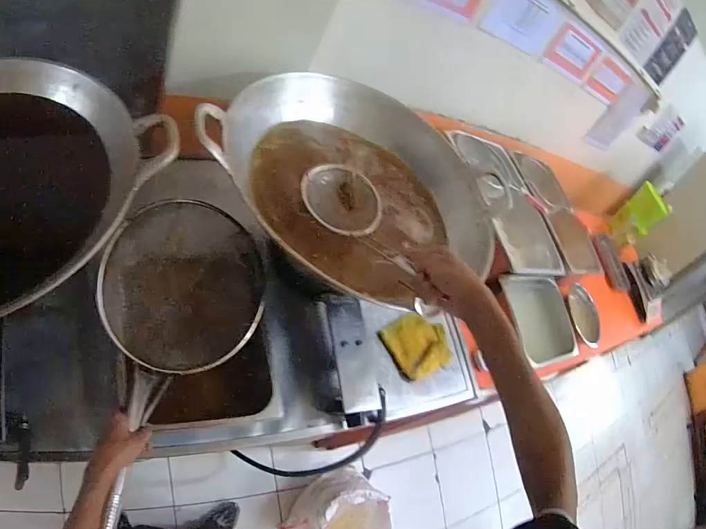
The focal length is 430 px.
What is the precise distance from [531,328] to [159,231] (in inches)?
38.78

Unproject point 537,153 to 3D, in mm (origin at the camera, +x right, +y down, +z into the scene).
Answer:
(753, -414, 1519)

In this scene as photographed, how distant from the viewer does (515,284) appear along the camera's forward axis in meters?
1.095

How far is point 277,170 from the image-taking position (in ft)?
2.505

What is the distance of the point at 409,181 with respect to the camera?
35.81 inches

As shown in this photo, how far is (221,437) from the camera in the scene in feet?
2.124

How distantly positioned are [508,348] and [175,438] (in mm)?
487

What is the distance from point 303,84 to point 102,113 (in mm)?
414

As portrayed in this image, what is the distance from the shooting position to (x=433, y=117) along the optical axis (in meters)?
1.324

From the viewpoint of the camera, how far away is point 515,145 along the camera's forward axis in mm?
1501

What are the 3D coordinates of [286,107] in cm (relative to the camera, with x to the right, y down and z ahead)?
(-12.0, -31.8, 81.5)

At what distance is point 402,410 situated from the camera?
0.906m

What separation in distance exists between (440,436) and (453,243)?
132.4 cm

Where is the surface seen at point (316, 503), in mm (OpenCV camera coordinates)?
(-77, 844, 1354)

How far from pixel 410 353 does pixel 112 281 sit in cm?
63.7

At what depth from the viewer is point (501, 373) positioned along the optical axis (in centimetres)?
44.5

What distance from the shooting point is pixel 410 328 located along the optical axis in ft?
3.230
